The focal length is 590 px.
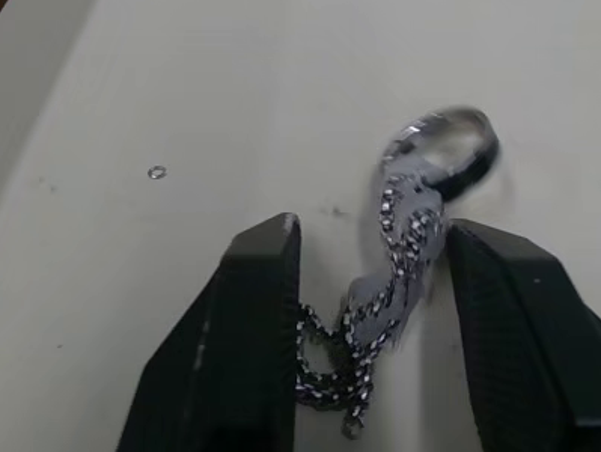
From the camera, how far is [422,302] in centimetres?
9.7

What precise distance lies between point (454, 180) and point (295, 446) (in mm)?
54

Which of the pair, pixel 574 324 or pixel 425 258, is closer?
pixel 574 324

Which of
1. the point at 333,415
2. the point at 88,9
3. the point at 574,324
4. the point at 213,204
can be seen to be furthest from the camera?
the point at 88,9

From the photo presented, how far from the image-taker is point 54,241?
0.351 ft

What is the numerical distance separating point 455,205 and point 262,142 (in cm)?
4.0

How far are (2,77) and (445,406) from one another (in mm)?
114

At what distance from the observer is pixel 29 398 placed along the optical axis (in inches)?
3.60

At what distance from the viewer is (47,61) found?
133 mm

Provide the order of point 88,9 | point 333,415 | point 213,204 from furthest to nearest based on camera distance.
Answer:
1. point 88,9
2. point 213,204
3. point 333,415

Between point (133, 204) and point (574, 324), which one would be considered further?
point (133, 204)

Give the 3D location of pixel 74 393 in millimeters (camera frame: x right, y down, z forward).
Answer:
(-34, 25, 92)

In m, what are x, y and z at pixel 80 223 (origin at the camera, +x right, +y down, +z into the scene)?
(-0.040, 0.000, 0.109)

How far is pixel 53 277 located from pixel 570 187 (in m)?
0.095

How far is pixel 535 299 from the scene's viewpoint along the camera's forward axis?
0.071m

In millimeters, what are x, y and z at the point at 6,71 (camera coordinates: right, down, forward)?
(-65, -34, 131)

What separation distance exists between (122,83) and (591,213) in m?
0.100

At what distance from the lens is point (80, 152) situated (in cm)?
11.8

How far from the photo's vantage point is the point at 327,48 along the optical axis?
0.133 metres

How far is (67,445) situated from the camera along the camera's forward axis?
3.44 inches

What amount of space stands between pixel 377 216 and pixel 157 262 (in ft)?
0.130

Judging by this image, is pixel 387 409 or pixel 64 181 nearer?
pixel 387 409

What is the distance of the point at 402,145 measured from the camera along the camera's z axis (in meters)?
0.114
